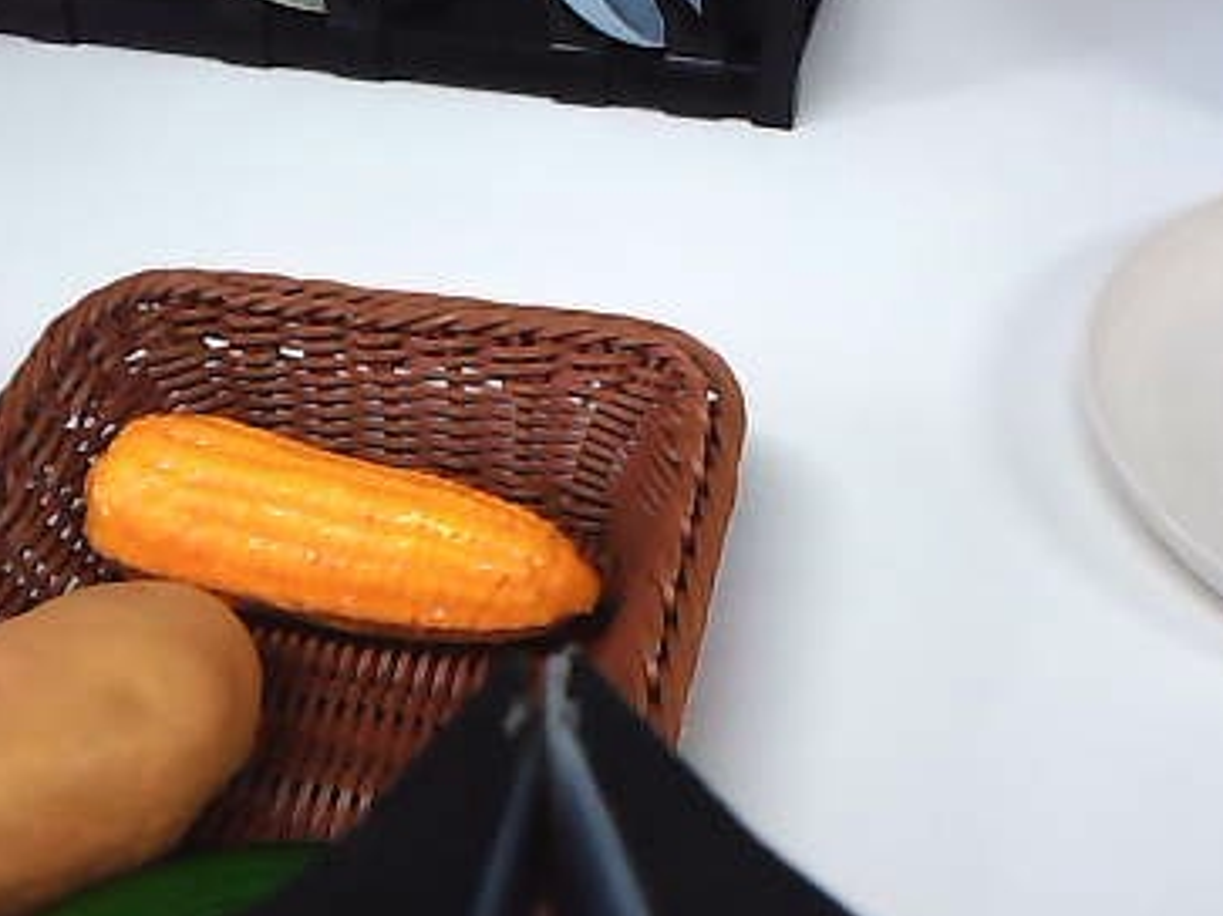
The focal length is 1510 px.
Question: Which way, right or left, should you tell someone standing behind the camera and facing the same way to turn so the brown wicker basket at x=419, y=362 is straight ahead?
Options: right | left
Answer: left

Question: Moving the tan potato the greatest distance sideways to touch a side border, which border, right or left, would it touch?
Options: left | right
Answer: right

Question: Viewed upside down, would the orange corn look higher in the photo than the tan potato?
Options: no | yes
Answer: no

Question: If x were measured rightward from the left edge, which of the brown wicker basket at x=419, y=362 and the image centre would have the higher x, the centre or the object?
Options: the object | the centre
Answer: the centre

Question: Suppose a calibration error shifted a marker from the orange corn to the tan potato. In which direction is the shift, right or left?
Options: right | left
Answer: left

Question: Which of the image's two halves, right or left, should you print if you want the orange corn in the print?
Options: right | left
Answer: left

